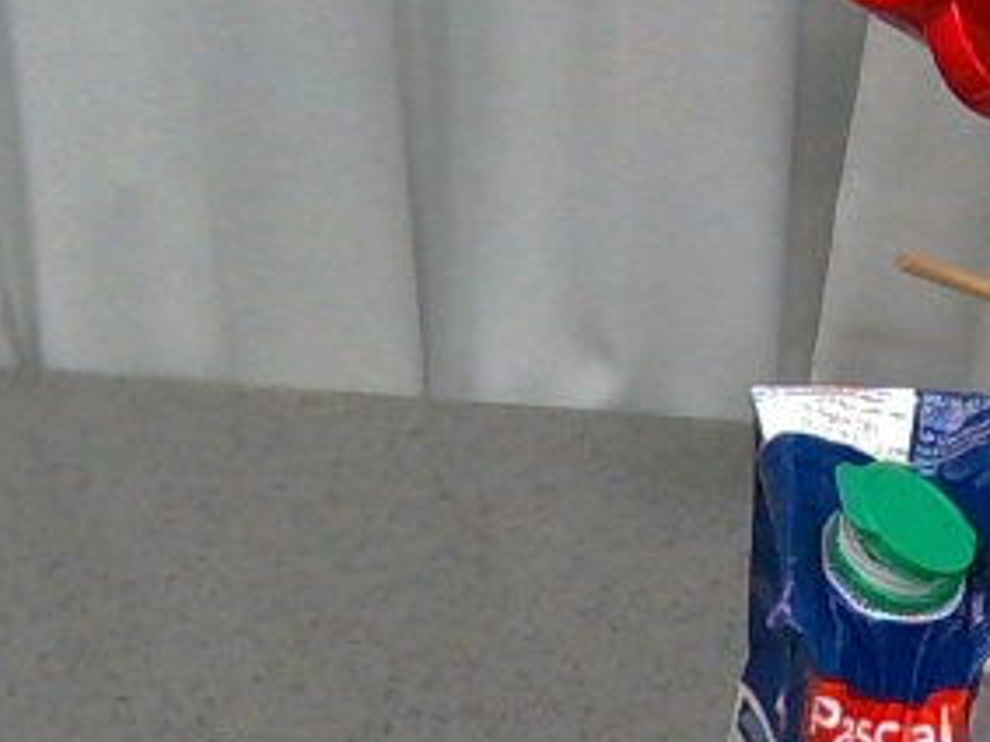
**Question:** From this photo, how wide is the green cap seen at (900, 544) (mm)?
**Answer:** 31 millimeters.

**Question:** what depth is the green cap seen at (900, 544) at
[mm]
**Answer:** 288 millimeters.

